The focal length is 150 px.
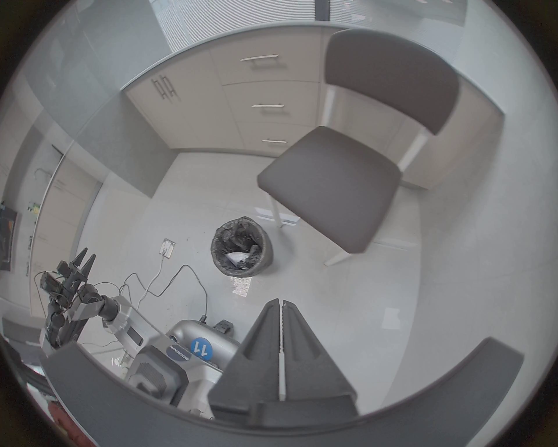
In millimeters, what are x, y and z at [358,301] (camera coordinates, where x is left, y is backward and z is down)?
(-417, -674, 406)

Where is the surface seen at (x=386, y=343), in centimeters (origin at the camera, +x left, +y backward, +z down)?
(-58.9, -56.9, 64.8)

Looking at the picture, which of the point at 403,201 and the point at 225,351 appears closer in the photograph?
the point at 225,351

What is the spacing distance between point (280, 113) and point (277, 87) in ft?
0.444

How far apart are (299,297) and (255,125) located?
3.101ft

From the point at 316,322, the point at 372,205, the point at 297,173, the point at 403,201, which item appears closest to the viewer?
the point at 372,205

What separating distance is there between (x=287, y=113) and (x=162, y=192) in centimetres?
114.5

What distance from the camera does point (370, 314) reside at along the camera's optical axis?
64.2 centimetres

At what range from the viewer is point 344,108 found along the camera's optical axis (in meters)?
0.512

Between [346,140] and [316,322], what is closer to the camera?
[346,140]

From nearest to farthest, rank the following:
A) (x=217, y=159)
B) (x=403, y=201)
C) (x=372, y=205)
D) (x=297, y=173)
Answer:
(x=372, y=205)
(x=297, y=173)
(x=403, y=201)
(x=217, y=159)

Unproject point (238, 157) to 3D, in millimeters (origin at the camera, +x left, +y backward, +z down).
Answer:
(307, -1077, -510)

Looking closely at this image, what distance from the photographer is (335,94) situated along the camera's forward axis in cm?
40.2

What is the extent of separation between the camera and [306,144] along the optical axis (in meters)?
0.472

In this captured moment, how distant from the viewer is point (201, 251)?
0.853 meters

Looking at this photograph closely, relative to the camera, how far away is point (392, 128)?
0.499m

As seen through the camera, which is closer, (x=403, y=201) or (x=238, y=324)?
(x=238, y=324)

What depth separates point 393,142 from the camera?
55.7cm

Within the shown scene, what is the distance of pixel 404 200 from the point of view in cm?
82.4

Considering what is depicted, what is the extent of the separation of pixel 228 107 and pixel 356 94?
2.023 ft

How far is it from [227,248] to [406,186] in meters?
1.179

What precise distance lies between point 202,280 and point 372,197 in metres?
0.915

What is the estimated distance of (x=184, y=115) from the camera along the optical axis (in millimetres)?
725
